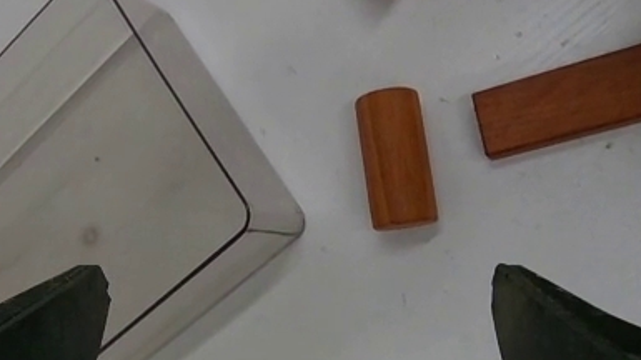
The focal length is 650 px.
Input: In standard image coordinates, is the x value of the reddish-brown bar greater than half the image width? Return JSON.
Output: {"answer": "yes"}
Input: If the reddish-brown bar should be pushed toward the reddish-brown cylinder near (397,157), do the fingers go on its right or left side in the camera image? Return JSON.
Output: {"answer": "right"}
Input: Using the usual image convention with the origin at the top-left corner, which has a smaller row index: the reddish-brown cylinder near (397,157) or the reddish-brown bar? Return JSON.
Output: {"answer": "the reddish-brown bar"}
